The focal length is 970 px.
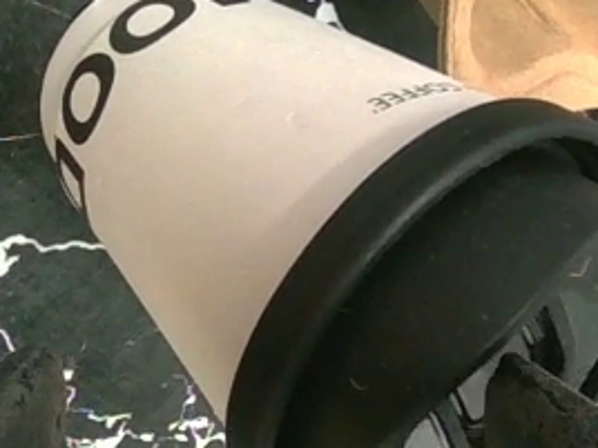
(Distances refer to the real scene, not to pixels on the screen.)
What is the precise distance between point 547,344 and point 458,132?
0.129 ft

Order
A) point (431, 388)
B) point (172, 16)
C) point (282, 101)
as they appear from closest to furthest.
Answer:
point (431, 388) → point (282, 101) → point (172, 16)

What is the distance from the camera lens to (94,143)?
0.194 meters

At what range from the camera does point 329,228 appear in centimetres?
14.1

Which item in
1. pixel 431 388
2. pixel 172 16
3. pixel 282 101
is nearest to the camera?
pixel 431 388

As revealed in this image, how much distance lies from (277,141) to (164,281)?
33mm

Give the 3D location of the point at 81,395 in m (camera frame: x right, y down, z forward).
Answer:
(-0.064, 0.050, 0.281)

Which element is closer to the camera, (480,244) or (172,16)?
(480,244)

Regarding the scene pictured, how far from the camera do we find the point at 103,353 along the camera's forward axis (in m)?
0.277

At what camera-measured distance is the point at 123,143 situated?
185 mm

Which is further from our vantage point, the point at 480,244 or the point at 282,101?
the point at 282,101

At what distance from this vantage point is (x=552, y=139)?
0.154 meters

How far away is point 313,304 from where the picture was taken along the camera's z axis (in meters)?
0.138

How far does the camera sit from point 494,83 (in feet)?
0.806

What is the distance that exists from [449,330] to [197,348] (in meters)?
0.046

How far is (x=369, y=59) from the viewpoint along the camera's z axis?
169mm

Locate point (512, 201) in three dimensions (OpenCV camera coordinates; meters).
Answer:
(0.032, -0.003, 0.144)

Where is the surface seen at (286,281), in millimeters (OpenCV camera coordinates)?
(-2, 9, 142)

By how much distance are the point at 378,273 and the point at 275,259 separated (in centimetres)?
1.6

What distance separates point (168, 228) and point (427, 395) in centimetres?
5.7

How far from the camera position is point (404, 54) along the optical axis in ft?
0.945
